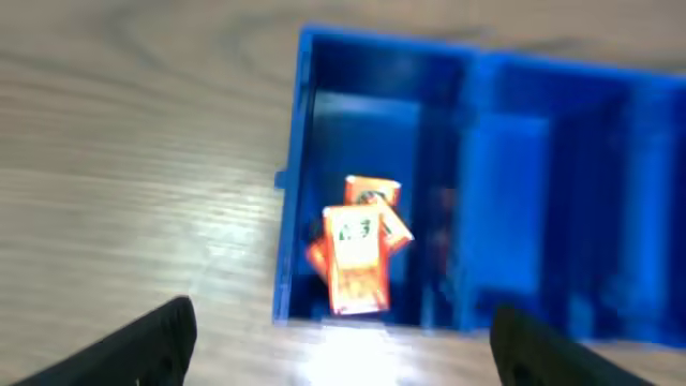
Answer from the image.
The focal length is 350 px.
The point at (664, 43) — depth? 303mm
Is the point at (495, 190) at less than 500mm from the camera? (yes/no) Yes
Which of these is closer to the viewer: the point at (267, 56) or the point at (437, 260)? The point at (437, 260)
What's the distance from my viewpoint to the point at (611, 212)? 210mm
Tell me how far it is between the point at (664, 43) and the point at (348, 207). 323mm
